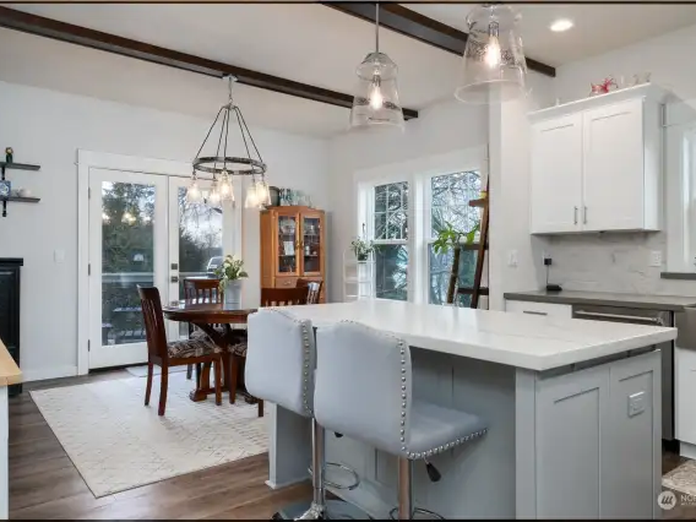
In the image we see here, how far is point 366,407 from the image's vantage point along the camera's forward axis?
4.90 feet

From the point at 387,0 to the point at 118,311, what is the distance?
388 centimetres

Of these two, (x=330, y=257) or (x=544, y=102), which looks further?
(x=330, y=257)

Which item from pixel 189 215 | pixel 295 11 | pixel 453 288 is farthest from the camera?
pixel 189 215

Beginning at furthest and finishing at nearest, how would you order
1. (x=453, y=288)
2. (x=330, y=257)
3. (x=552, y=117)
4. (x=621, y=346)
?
(x=330, y=257), (x=453, y=288), (x=552, y=117), (x=621, y=346)

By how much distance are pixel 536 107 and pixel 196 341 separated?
3.21 meters

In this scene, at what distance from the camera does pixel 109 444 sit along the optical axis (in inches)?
117

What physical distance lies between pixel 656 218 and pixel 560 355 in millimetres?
2574

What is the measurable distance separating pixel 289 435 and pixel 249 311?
145 cm

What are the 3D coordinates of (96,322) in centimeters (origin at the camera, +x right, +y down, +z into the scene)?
(-242, 60, 493)

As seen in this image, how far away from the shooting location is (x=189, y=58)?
12.5 feet

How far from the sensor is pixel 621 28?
11.0 feet

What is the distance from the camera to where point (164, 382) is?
3.51m

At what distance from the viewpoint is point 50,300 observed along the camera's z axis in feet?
15.4

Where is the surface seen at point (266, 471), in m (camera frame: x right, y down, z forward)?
(-0.42, 1.08, 2.61)

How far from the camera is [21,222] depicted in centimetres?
451

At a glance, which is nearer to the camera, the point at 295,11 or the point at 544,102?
the point at 295,11

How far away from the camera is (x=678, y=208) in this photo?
3377 millimetres

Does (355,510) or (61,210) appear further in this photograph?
(61,210)

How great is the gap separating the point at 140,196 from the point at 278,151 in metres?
1.73

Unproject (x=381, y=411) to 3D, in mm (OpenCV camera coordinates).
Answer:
(97, 431, 1457)

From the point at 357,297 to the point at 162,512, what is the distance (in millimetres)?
4021

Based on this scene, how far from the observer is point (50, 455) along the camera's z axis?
281 centimetres
